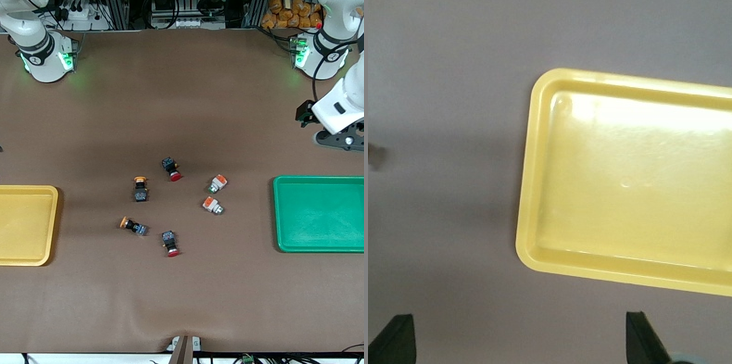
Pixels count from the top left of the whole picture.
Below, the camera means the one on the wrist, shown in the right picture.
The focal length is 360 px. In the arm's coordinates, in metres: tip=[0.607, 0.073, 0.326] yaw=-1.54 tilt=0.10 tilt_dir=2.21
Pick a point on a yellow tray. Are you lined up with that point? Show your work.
Yellow tray: at (660, 180)
Going straight down, the gripper lands at: (553, 190)
Offset right in the image ≈ 0.141 m
Offset up in the image ≈ 0.015 m
Image right, in the arm's axes = (cos(yaw), sin(yaw)) = (cos(-1.54), sin(-1.54)) = (0.031, -1.000)
Image up, in the arm's axes = (-sin(yaw), cos(yaw)) = (1.000, 0.031)
Move = offset right × image right + offset up × image up = 0.141 × (0.031, -1.000) + 0.015 × (1.000, 0.031) = (0.019, -0.141) m
Target = tip + move = (0.607, 0.073) + (0.019, -0.141) = (0.626, -0.068) m
Length of the move = √(0.019² + (-0.141)²) = 0.142 m
Lined up (within 0.02 m)? 0.142 ≥ 0.02, so no
